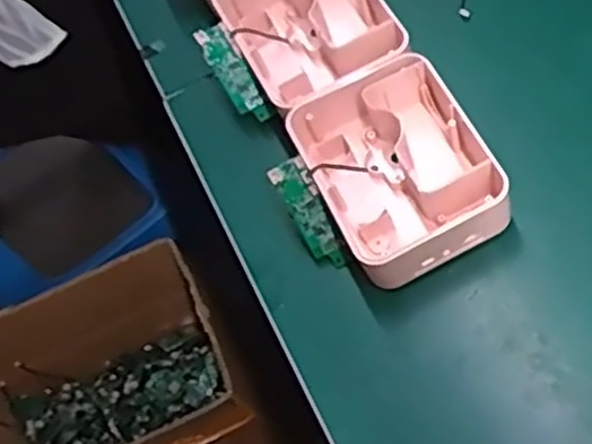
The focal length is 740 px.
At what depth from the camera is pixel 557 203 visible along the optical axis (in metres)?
0.452

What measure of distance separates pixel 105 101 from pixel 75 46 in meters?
0.110

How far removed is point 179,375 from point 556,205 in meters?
0.789

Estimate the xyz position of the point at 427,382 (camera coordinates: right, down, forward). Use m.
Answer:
(0.078, 0.094, 0.432)

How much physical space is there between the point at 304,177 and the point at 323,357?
0.108 metres

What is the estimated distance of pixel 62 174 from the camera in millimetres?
1429

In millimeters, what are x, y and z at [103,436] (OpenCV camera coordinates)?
(-242, 291, 1105)

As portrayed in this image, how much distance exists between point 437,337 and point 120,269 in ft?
2.173

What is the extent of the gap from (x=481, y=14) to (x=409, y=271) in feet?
0.715

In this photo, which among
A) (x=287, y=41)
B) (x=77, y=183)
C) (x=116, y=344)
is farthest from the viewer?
(x=77, y=183)

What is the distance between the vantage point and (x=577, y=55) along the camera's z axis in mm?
493

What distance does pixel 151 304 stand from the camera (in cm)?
111.4

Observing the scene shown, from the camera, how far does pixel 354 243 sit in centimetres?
45.5

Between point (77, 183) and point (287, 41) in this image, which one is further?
point (77, 183)

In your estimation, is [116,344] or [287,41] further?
[116,344]

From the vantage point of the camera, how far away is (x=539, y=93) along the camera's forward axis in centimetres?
48.8

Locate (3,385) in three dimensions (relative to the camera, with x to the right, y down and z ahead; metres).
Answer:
(-0.366, 0.220, 1.128)

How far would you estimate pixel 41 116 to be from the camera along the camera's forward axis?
3.205 ft

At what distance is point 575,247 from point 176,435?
0.597 metres

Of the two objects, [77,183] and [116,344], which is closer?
[116,344]

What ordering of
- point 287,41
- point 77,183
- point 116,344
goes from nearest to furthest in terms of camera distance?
point 287,41
point 116,344
point 77,183

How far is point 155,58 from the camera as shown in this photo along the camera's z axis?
0.601 metres

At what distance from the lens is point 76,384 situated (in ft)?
3.780
